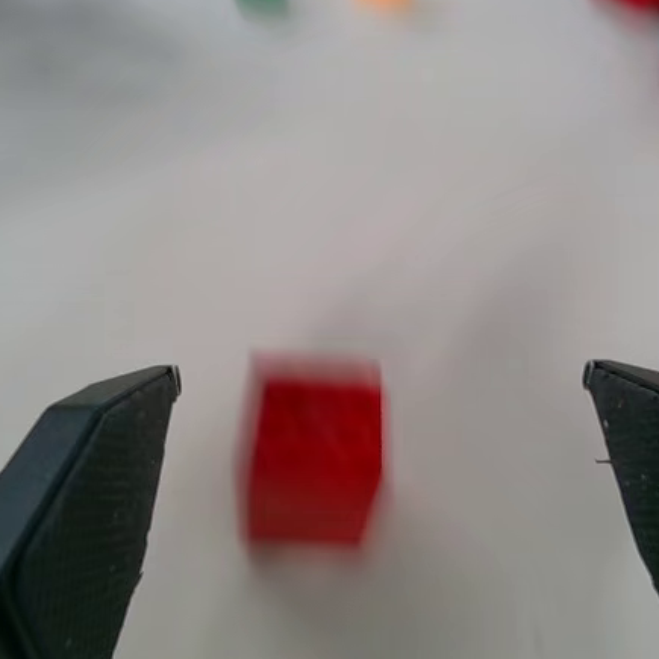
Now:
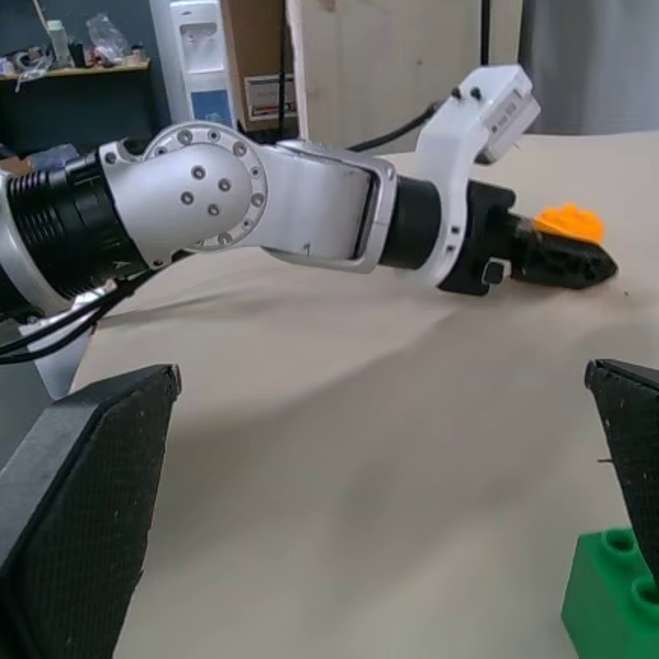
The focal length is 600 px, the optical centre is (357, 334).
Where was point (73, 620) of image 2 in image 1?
on the gripper
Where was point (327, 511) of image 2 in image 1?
[111, 162]
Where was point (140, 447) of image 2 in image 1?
on the gripper
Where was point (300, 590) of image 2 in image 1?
[72, 206]
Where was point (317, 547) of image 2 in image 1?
[94, 183]
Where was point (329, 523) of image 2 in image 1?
[110, 170]
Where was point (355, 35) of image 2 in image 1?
out of view
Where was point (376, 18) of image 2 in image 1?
out of view
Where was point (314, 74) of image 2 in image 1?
out of view
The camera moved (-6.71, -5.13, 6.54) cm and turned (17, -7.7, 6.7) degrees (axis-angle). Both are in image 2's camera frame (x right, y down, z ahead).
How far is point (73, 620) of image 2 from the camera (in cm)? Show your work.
In image 1: it moves with the camera, so can't triangulate
Estimated depth ≈ 6.3 cm
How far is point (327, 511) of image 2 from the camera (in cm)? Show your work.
In image 1: (111, 162)
Lens distortion: small
With the camera's turn undone = (111, 162) rotated by (-17, 7.7, -6.7) degrees = (200, 371)
Parallax in y = 371 − 511 = -140 px
Pixels from centre = 371 − 334 = 37 px
Depth = (focal length × move down − pixels from centre × move ahead) ÷ parallax = (600 × (-5.13) − 37 × 6.54) ÷ (-140) = (-3078 − 241.98) ÷ (-140) = -3319.98 ÷ (-140) = 23.7 cm
